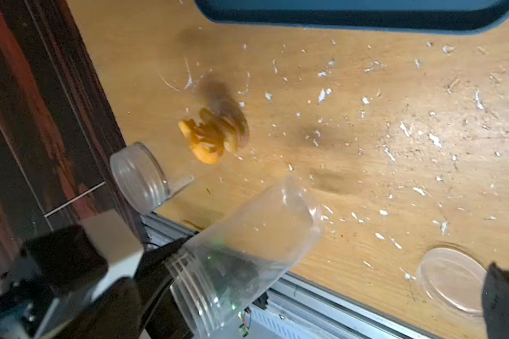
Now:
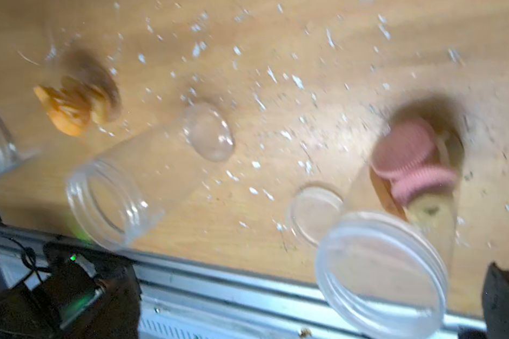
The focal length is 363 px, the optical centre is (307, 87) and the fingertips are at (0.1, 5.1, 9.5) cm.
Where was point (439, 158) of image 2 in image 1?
out of view
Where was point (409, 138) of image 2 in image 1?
out of view
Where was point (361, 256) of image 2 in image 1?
out of view
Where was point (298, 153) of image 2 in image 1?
[433, 211]
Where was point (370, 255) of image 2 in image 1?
out of view
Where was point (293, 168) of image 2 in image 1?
[426, 224]
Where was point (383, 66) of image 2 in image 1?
out of view
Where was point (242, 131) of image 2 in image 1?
[369, 179]
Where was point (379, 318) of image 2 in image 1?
out of view
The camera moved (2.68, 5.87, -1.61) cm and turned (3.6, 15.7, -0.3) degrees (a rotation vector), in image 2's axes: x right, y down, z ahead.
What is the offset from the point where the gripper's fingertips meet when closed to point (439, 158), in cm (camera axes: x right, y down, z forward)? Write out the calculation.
Match in image 1: out of view, so can't triangulate
Depth by eye: about 23.1 cm
Right of the camera: about 8.4 cm
Down from the camera: about 4.2 cm
From the fingertips = (right, down, depth) - fingertips = (8.4, 4.2, 23.1) - (0.1, 5.1, 9.5) = (8.3, -0.9, 13.6) cm
Is that point where the fingertips would close? no
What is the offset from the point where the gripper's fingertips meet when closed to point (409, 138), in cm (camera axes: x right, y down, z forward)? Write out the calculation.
Match in image 1: out of view, so can't triangulate
Depth by eye: about 24.0 cm
Right of the camera: about 6.7 cm
Down from the camera: about 3.1 cm
From the fingertips = (right, down, depth) - fingertips = (6.7, 3.1, 24.0) - (0.1, 5.1, 9.5) = (6.6, -2.0, 14.5) cm
Is that point where the fingertips would close? no
